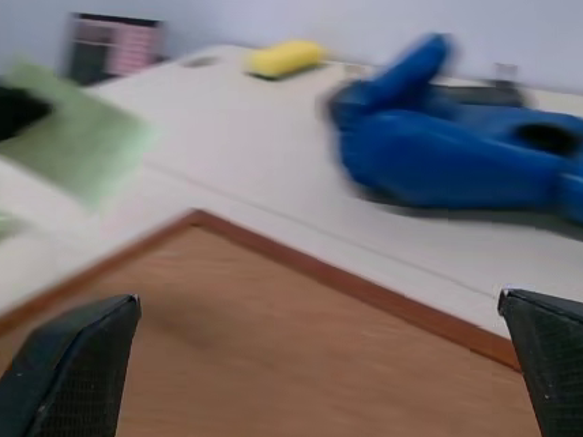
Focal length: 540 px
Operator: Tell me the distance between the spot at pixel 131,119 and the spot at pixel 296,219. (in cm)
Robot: around 20.9 centimeters
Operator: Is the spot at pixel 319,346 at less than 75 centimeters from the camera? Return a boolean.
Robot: true
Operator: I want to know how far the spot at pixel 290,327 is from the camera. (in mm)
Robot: around 319 millimeters
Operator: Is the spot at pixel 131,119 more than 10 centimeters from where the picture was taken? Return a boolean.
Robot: true
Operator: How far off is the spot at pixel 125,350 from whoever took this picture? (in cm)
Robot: around 9.0 centimeters
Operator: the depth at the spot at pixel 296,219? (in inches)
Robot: around 17.5 inches
